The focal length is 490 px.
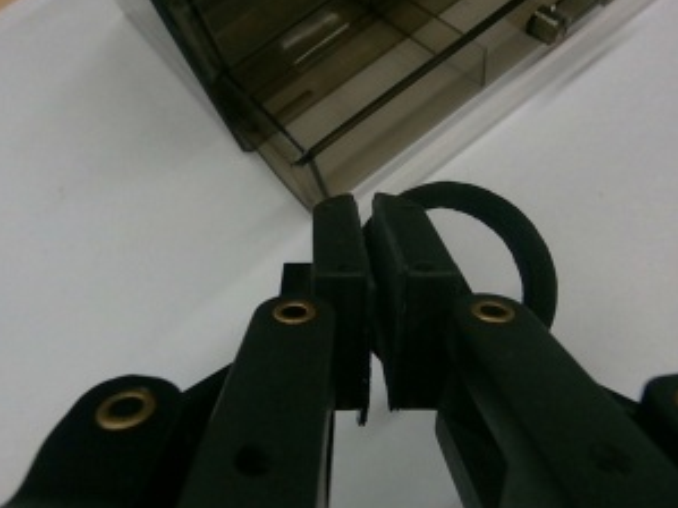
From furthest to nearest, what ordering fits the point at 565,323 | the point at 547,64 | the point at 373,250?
the point at 547,64 → the point at 565,323 → the point at 373,250

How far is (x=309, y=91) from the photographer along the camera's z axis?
0.20 metres

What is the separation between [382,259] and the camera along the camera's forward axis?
9.4 cm

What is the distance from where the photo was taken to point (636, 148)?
0.17 metres

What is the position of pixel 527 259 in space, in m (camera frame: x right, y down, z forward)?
(0.040, 0.001, 0.105)

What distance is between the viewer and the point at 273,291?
0.557 ft

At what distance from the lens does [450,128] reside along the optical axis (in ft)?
0.61

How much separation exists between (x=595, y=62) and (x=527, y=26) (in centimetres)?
3.3

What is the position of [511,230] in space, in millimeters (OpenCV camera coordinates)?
(37, -5, 107)

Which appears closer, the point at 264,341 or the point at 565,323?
the point at 264,341

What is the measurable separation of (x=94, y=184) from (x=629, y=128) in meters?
0.21

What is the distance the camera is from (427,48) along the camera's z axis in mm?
200

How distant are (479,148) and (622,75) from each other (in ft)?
0.19

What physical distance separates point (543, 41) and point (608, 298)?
0.09 metres

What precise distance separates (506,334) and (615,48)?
16.6cm

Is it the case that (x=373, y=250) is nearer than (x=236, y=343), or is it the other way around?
(x=373, y=250)

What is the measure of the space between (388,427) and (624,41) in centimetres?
16.5

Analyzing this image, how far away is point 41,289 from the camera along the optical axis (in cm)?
19.1

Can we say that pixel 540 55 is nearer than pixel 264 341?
No

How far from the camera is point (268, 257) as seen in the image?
6.94 inches

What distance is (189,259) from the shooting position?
0.18m

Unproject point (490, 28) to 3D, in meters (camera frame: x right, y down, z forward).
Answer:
(0.050, -0.075, 0.164)

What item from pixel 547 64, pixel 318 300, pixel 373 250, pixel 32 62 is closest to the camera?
pixel 318 300
